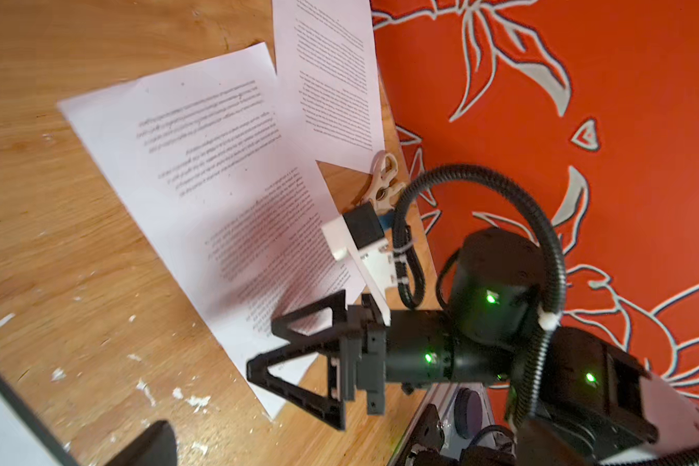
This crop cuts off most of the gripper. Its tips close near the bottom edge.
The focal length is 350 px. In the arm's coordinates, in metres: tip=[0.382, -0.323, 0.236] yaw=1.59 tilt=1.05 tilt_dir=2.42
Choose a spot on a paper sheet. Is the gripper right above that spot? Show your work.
Paper sheet: at (185, 135)
Going straight down, the gripper lands at: (88, 375)
Error right in the picture ≈ 0.045 m
Error up in the picture ≈ 0.179 m
Picture right, in the arm's axes = (cos(yaw), sin(yaw)) = (cos(1.59), sin(1.59)) = (-0.019, 1.000)
Picture up, in the arm's axes = (-sin(yaw), cos(yaw)) = (-1.000, -0.019)
Move = error right × picture right + error up × picture up = 0.045 × (-0.019, 1.000) + 0.179 × (-1.000, -0.019) = (-0.180, 0.042) m
New position = tip + move = (0.382, -0.323) + (-0.180, 0.042) = (0.202, -0.281) m
Distance to move = √((-0.180)² + 0.042²) = 0.185 m
Lined up (within 0.02 m)? 0.185 ≥ 0.02, so no
